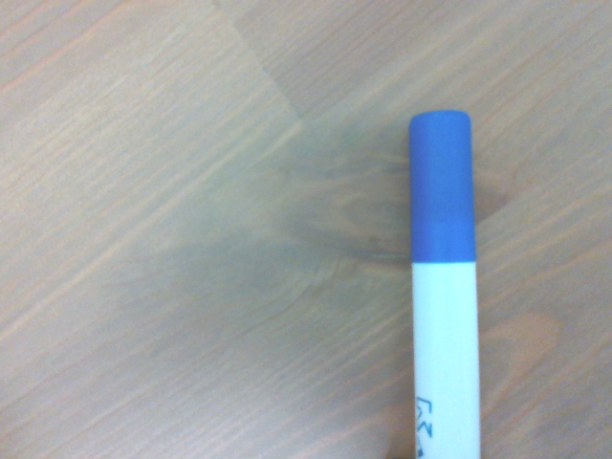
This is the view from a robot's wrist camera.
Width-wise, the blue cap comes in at 0.6 inches.
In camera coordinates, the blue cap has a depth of 5.3 inches.
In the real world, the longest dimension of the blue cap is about 1.4 inches.
